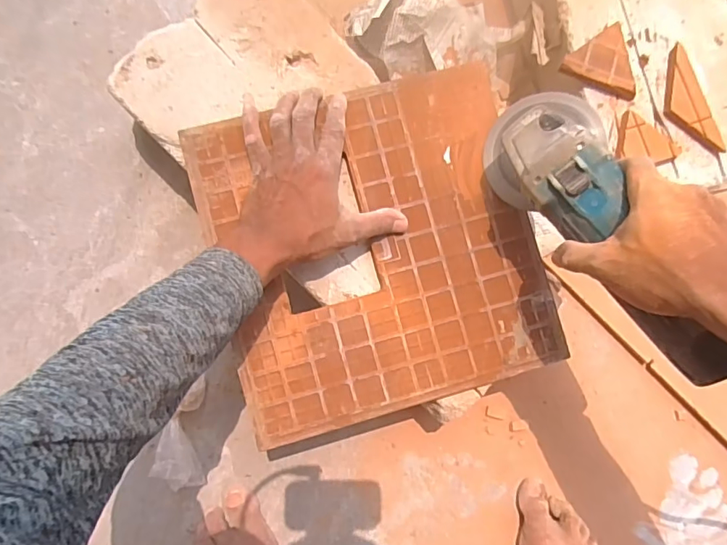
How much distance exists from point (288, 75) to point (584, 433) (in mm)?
514

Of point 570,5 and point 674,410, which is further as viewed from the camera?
point 674,410

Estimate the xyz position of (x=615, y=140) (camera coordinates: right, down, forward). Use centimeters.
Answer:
(25.4, -13.3, 49.9)

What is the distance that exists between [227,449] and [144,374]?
27.5 cm

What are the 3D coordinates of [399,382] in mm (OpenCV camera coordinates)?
(32, 100, 448)

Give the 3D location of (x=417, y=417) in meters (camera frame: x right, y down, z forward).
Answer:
(0.061, 0.164, 0.558)

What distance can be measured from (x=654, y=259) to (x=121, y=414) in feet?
1.097

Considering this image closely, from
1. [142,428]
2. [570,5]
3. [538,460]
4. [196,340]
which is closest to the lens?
[142,428]

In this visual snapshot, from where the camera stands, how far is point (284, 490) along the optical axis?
540 millimetres

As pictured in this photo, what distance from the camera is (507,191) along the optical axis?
47.1 cm

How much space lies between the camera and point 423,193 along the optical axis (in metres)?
0.466

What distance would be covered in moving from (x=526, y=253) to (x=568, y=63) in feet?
0.650

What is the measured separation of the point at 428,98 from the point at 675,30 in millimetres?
286

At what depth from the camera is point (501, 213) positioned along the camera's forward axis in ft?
1.544

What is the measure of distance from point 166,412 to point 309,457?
25.3 centimetres

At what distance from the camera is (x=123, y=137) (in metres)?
0.562

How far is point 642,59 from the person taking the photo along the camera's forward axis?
1.681 feet

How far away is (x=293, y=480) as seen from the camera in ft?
1.776

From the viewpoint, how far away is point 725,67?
0.521 metres

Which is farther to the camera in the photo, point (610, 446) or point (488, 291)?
point (610, 446)

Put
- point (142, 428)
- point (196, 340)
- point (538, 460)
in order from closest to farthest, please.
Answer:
point (142, 428), point (196, 340), point (538, 460)

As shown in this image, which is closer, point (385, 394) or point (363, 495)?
point (385, 394)

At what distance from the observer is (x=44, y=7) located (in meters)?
0.564
